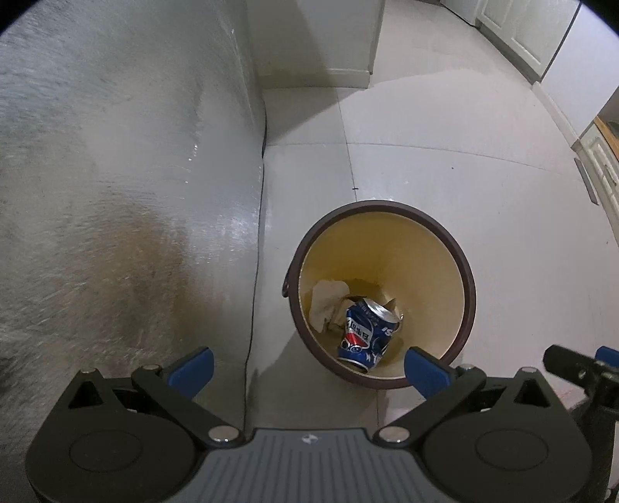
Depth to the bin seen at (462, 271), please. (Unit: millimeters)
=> 358 millimeters
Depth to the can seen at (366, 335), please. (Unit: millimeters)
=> 436 millimeters
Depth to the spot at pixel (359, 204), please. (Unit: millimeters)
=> 381 millimeters
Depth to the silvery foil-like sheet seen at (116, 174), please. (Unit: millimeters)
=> 152 millimeters
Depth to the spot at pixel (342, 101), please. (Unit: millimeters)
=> 811 millimeters
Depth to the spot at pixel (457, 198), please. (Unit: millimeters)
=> 699 millimeters
